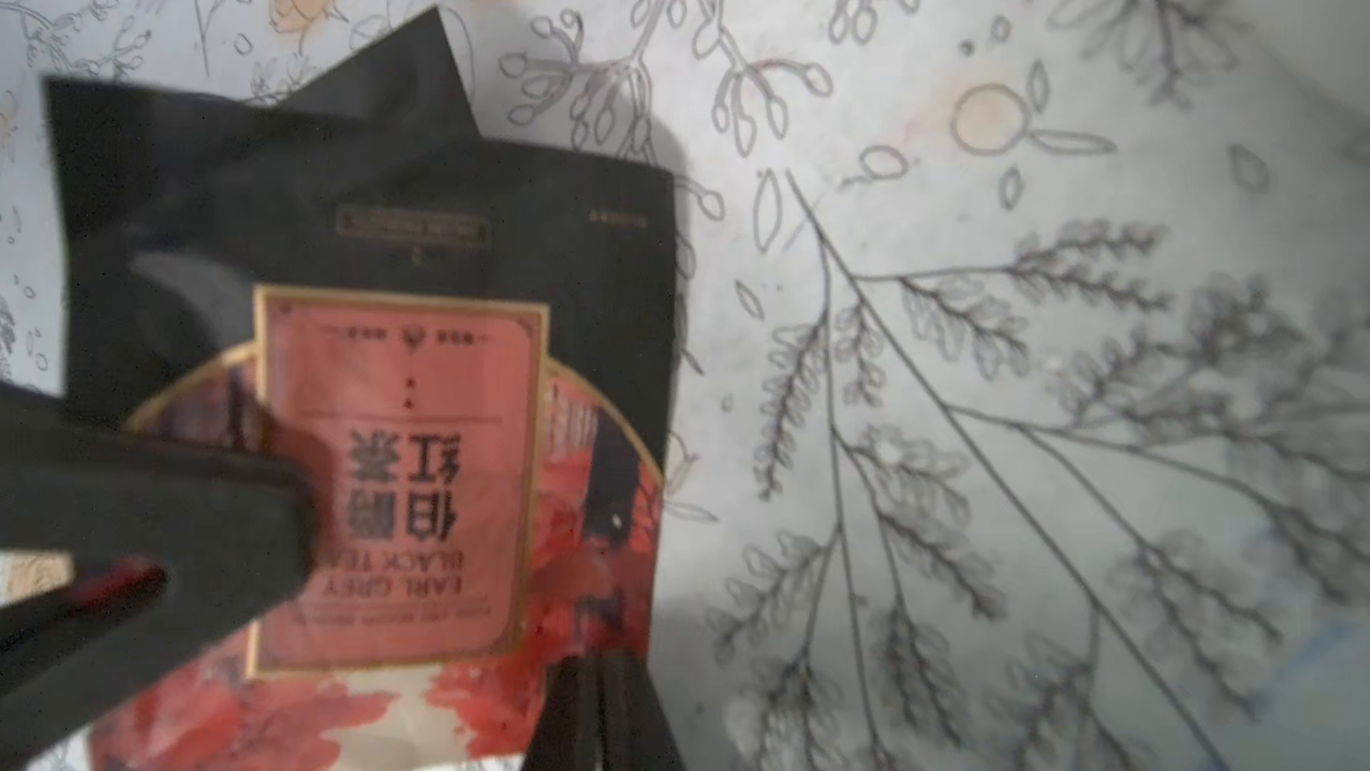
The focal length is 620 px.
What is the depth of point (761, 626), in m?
0.09
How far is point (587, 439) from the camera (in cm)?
9.3
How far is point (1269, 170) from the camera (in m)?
0.07
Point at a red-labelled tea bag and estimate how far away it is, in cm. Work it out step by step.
Position in the image: (411, 404)
Opposite edges: (72, 416), (671, 383)
Apparent size = sqrt((671 - 72)^2 + (416 - 383)^2) = 600 px
Physical size: about 7.9 cm
Distance = focal length * physical size / apparent size = 620 * 7.9 / 600 = 8.2 cm
